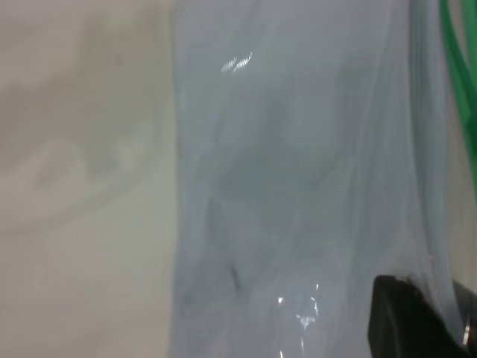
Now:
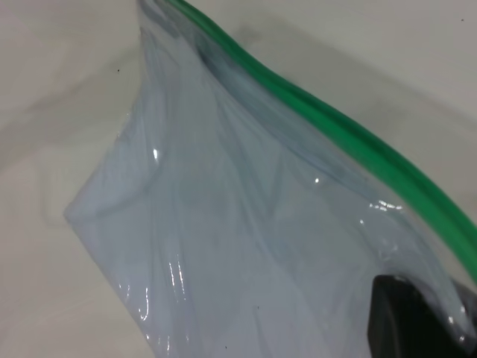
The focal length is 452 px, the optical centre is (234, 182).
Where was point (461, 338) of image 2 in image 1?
on the gripper
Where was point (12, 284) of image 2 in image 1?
[39, 324]
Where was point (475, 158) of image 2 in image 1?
out of view
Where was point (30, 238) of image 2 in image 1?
[52, 268]
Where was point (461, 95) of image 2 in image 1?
out of view
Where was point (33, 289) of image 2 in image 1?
[64, 328]
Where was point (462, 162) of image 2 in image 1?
out of view
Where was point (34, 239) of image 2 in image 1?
[58, 269]
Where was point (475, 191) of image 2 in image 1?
out of view
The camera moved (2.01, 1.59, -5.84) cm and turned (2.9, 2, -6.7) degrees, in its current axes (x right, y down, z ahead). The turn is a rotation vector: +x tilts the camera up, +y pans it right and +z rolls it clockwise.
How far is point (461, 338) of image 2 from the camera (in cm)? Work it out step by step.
Match in image 1: it moves with the camera, so can't triangulate
Depth ~ 11.1 cm
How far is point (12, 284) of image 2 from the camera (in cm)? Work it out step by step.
Match in image 1: (39, 324)
Lens distortion: small
With the camera's turn undone = (39, 324) rotated by (-2.9, -2, 6.7) degrees = (-1, 326)
Shift in y = 326 - 284 = 42 px
Pixels from centre = 326 - 182 = 144 px
Depth = (focal length * move down - pixels from centre * move ahead) / shift = (452 * 1.59 - 144 * (-5.84)) / 42 = (718.68 - (-840.96)) / 42 = 1559.64 / 42 = 37.1 cm
